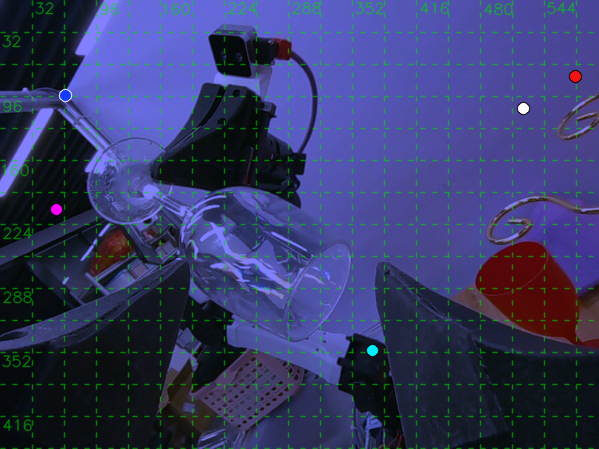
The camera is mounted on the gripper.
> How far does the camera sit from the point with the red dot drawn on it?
Roughly 62.4 cm
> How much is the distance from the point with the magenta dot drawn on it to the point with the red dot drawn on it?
Roughly 458.8 cm
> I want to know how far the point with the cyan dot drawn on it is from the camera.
Roughly 55.3 cm
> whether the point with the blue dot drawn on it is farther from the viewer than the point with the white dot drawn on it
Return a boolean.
True
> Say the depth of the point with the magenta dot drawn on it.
Roughly 397.7 cm
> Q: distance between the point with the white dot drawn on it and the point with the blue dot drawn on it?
Roughly 98.3 cm
